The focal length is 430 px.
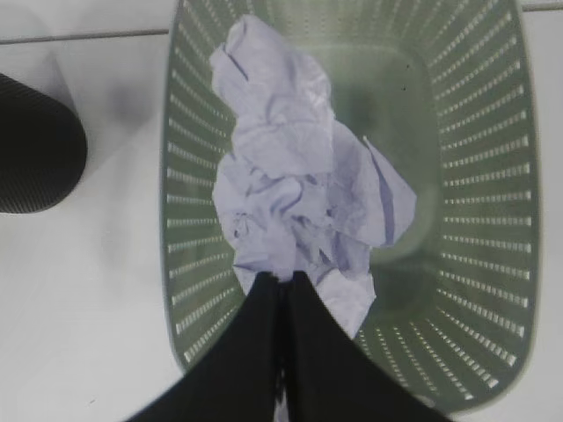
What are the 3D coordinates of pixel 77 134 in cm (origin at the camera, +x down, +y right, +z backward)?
(-3.8, -13.1, -27.7)

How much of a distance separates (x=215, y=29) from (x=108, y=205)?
0.133 metres

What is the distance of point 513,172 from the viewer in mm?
193

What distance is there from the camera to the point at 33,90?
0.253m

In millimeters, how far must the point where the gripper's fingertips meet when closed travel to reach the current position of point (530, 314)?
111

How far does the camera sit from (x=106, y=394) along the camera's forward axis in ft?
0.894

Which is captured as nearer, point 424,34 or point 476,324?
point 476,324

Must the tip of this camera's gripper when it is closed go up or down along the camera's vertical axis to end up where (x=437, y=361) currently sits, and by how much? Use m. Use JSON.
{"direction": "down", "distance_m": 0.053}

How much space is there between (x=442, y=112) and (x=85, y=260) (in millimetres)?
241

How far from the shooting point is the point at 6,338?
27.9 centimetres

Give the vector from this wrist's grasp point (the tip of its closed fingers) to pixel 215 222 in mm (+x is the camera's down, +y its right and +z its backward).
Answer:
(-9, -38, -130)

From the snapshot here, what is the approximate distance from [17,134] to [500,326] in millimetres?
244

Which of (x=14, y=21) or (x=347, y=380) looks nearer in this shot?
(x=347, y=380)

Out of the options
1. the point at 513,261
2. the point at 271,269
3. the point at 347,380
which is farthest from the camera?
the point at 513,261

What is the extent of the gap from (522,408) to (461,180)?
0.141 meters

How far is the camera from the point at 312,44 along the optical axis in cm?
27.9

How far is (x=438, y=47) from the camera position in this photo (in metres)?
0.251

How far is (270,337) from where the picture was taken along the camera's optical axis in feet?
0.277

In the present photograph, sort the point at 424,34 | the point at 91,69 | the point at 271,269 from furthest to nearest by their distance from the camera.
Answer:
the point at 91,69
the point at 424,34
the point at 271,269

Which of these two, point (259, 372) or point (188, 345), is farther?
point (188, 345)

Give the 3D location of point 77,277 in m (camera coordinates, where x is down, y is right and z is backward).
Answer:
(0.054, -0.133, -0.280)

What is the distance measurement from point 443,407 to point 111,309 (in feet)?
0.665

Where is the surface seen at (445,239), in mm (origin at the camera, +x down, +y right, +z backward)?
(26, 92, -247)

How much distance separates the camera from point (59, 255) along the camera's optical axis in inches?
11.11

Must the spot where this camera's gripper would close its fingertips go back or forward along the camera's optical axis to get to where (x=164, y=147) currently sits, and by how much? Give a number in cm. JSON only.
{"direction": "forward", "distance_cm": 7.2}

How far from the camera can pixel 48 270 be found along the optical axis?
0.282 m

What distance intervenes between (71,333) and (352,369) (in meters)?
0.258
